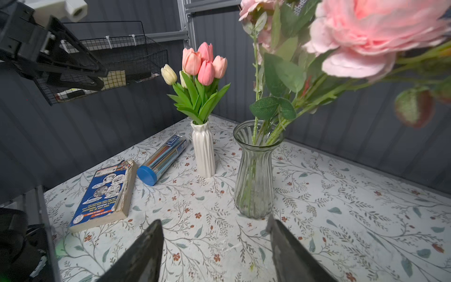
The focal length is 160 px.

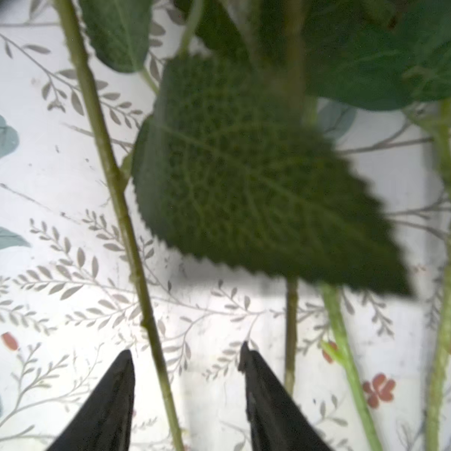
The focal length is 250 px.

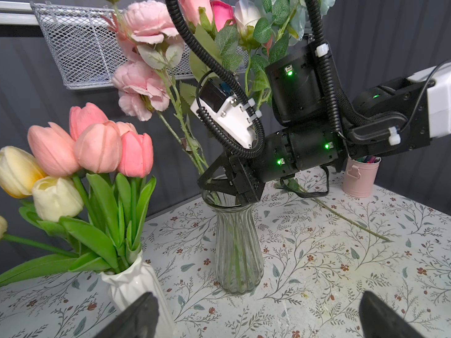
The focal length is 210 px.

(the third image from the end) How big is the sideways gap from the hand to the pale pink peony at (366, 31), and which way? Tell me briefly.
Something like 8.8 centimetres to the right.
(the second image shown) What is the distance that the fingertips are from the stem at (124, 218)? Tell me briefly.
6.2 centimetres.
